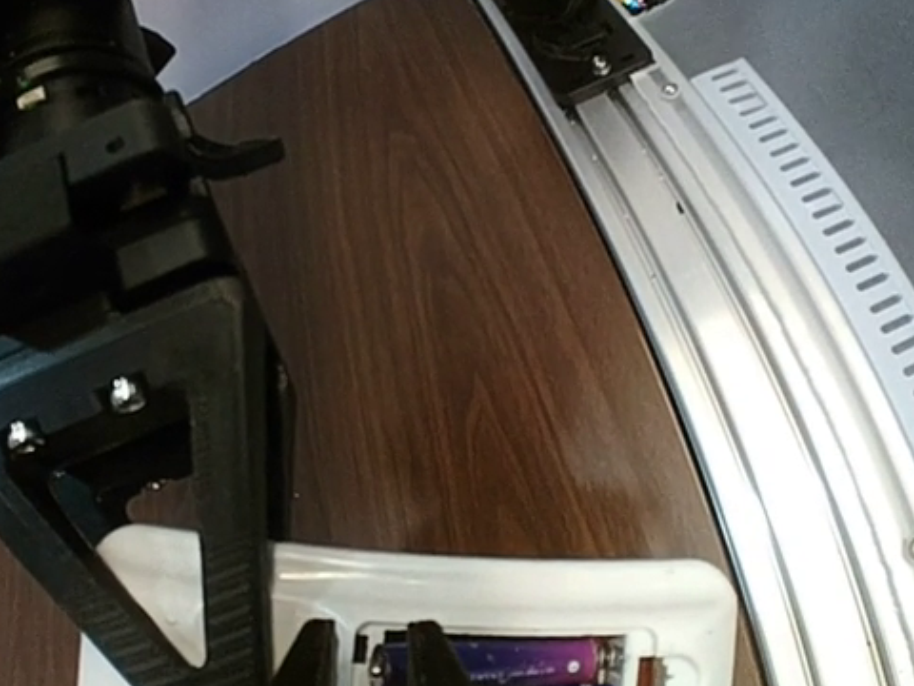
Q: right or left: to end up in the horizontal centre of the frame, which way does the metal rail at (768, 277) move?
A: Left.
Q: Given that the batteries at (518, 679) won't move, must the metal rail at (768, 277) go left or right to reach it?
A: Left.
Q: So in this frame, is the remote control at (501, 585) off to the right or the left of the gripper?
A: Right.
Q: In image coordinates, must the batteries at (518, 679) move up or down to reach the metal rail at (768, 277)?
A: Up.
Q: Picture-wise, does getting the remote control at (501, 585) to the metal rail at (768, 277) require moving it down or up?
A: Up.
Q: Is advancing the gripper 7.6 cm too little to take its fingertips up to the metal rail at (768, 277)? Return a boolean.
A: True
Q: Would the fingertips go beyond being level with the remote control at (501, 585) if the gripper moved 3 cm the way it points? Return a boolean.
A: True
Q: From the camera's point of view, does the batteries at (518, 679) need to move closer or farther to get to the metal rail at (768, 277)?
A: Farther.
